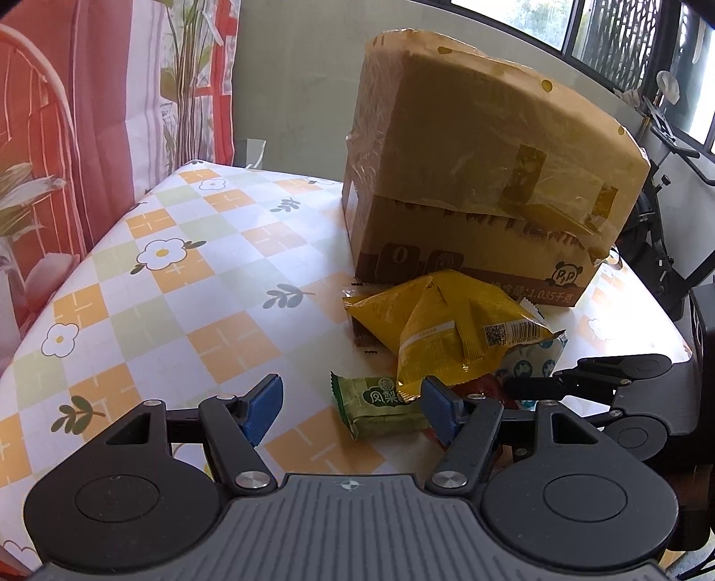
[INFO] the green packet @ (384, 402) vs the checked tablecloth @ (178, 291) farther: checked tablecloth
[INFO] estimated depth of the taped cardboard box @ (469, 178) (millimeters): 243
[INFO] camera depth of the point at (211, 149) (millimeters): 615
